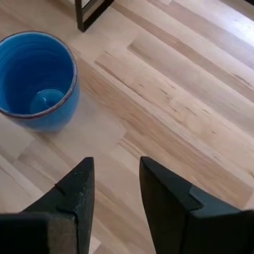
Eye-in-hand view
1. How much farther forward along the gripper's pointing direction is the blue mug at (30,74) than the fingertips (inches)? Number only.
6.9
2. Is the blue mug at (30,74) left or right of the gripper, and by how much (inches)? Number only. Positive means right.
-3.5
3. In the wrist-mounted camera's frame, is an up or a down shift needed to point at the blue mug at (30,74)?
up
